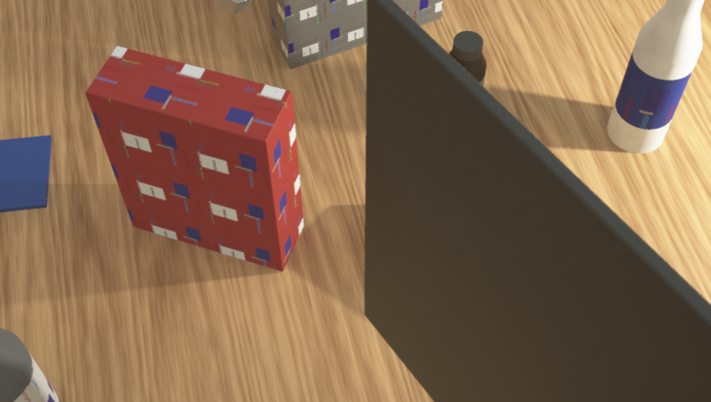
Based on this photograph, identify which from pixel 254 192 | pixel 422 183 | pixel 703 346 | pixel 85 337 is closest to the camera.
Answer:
pixel 703 346

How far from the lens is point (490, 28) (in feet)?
3.614

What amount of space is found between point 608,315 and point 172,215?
1.749ft

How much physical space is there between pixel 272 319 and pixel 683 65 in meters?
0.455

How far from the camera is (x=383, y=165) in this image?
0.603 metres

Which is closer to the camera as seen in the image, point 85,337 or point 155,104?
point 155,104

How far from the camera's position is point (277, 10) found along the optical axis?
101.9 centimetres

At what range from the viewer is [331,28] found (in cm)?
104.2

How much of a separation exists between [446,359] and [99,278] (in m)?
0.389

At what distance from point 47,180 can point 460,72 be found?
62.5cm

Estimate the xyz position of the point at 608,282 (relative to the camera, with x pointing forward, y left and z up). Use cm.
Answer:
(44.1, -11.9, -3.8)

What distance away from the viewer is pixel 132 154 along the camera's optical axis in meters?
0.830

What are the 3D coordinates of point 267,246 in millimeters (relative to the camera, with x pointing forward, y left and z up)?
(881, 82, -43)

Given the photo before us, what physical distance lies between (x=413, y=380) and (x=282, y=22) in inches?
16.37

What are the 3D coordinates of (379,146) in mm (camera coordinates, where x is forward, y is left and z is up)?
(593, -15, 35)

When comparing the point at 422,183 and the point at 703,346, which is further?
the point at 422,183

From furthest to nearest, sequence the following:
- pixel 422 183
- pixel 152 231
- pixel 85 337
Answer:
1. pixel 152 231
2. pixel 85 337
3. pixel 422 183

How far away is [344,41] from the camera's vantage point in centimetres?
106.7

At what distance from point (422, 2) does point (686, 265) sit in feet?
1.353

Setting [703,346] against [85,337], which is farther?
[85,337]

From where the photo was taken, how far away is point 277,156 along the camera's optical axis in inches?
30.94

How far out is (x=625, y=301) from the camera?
1.429 feet

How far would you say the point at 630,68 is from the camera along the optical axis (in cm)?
92.7
